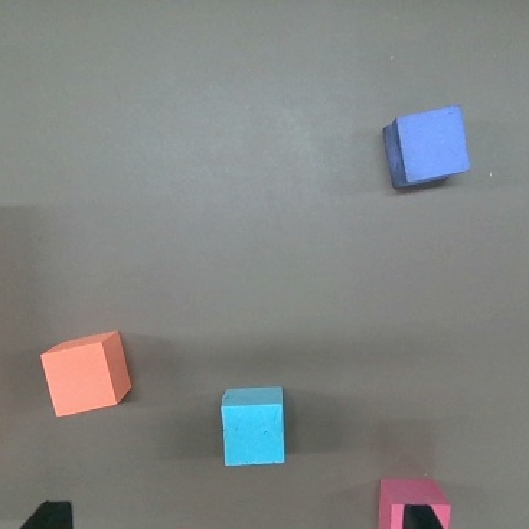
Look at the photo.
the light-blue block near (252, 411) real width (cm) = 5.7
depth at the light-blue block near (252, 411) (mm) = 523
